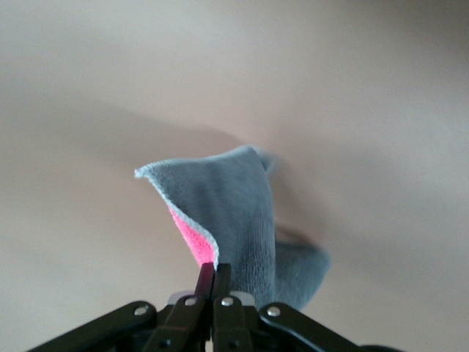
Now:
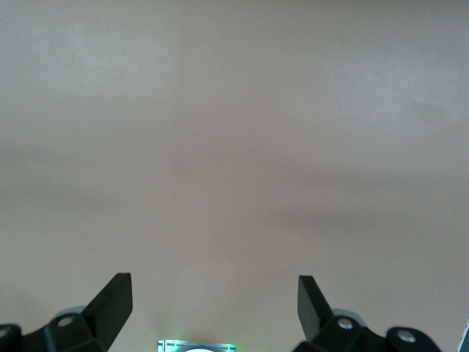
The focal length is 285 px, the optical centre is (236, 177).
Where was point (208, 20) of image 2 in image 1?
[353, 93]
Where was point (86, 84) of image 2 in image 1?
[138, 123]
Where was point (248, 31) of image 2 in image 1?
[407, 129]
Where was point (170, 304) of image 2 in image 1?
out of view
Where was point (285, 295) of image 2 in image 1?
out of view
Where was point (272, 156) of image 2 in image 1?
[361, 300]
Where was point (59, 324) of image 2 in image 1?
on the gripper
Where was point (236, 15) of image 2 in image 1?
[399, 99]
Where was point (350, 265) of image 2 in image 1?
out of view
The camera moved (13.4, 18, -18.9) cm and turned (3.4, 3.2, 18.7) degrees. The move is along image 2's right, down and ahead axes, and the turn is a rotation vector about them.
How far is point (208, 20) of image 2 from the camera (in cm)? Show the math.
Same point in image 1: (353, 93)
Lens distortion: small
With the camera's turn undone = (353, 93) rotated by (-3.4, -3.2, -18.7) degrees = (304, 83)
Parallax in x = 304 − 208 = 96 px
Pixels from centre = 304 − 236 = 68 px
Depth = (focal length × move right − pixels from centre × move ahead) / parallax = (285 × 13.4 − 68 × (-18.9)) / 96 = (3819 − (-1285.2)) / 96 = 5104.2 / 96 = 53.2 cm
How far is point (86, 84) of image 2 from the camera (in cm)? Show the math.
Same point in image 1: (138, 123)
Lens distortion: small
With the camera's turn undone = (138, 123) rotated by (-3.4, -3.2, -18.7) degrees = (111, 176)
Parallax in y = 176 − 84 = 92 px
Pixels from centre = 176 − 177 = -1 px
Depth = (focal length × move down − pixels from centre × move ahead) / parallax = (285 × 18 − (-1) × (-18.9)) / 92 = (5130 − 18.9) / 92 = 5111.1 / 92 = 55.6 cm
